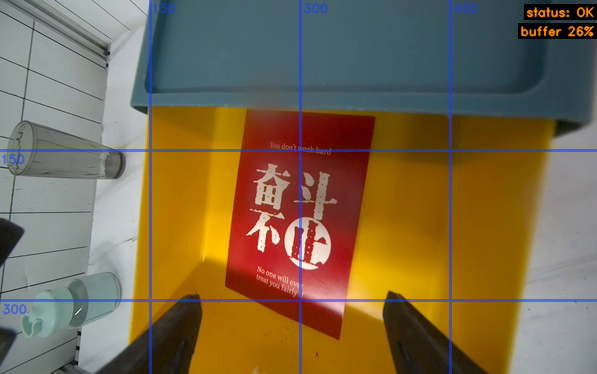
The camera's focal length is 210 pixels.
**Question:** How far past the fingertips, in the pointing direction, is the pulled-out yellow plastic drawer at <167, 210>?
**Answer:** around 7 cm

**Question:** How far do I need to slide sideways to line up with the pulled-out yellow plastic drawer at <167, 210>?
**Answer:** left 9 cm

